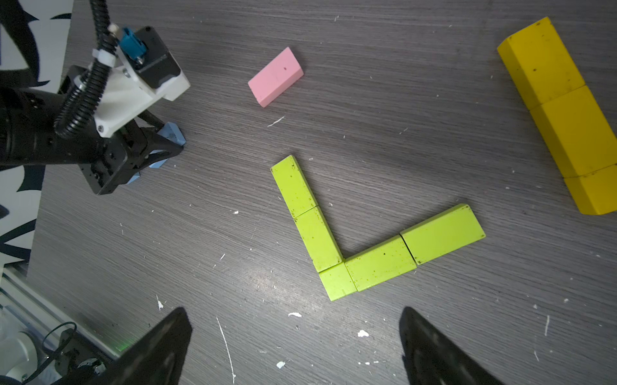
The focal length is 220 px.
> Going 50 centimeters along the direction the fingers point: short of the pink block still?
nope
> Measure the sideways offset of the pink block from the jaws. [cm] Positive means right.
-2.2
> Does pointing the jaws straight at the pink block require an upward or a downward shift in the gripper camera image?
up
